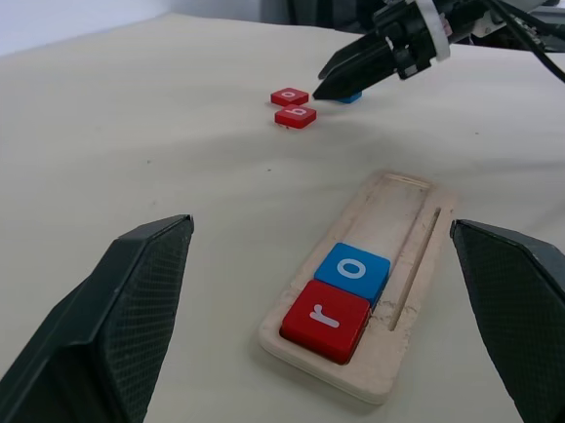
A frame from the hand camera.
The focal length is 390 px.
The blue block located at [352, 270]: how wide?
3.0 centimetres
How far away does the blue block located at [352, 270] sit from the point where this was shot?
18.5 centimetres
